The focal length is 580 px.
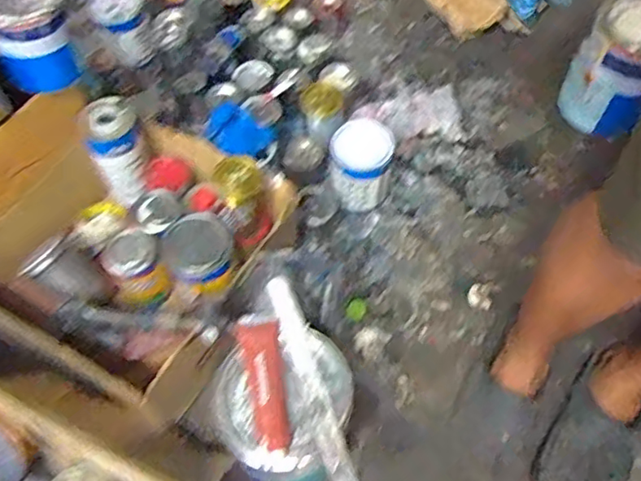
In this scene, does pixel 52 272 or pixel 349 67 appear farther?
pixel 349 67

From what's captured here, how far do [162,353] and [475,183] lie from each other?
0.63 meters

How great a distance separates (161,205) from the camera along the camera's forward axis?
89.4 centimetres

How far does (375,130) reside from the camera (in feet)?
3.20

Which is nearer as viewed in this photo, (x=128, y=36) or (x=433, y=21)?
(x=128, y=36)

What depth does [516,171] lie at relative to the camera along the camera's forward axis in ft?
3.57

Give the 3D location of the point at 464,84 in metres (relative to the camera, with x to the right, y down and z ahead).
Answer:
(0.298, -0.323, 1.200)

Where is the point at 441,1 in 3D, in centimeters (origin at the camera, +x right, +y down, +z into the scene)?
(26.5, -52.5, 126.9)

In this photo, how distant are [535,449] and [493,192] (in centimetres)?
46.7

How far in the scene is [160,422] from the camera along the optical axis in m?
0.82

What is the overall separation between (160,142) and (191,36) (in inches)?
12.22

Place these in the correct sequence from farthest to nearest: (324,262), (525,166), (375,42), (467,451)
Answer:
(375,42)
(525,166)
(324,262)
(467,451)

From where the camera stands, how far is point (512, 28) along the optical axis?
4.007ft

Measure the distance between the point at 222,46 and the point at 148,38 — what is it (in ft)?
0.50

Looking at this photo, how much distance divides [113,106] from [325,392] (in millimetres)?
546

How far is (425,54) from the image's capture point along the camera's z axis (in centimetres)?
123.0

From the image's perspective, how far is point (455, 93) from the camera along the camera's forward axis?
46.76 inches

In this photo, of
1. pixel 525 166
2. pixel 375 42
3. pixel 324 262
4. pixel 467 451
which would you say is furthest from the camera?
pixel 375 42

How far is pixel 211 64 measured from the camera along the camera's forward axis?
3.662 feet

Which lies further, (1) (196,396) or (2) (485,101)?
(2) (485,101)

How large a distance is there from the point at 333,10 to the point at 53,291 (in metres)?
0.81

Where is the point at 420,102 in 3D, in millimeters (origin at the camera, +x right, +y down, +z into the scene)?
(198, -274, 1151)

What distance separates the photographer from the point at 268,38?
1.17 metres
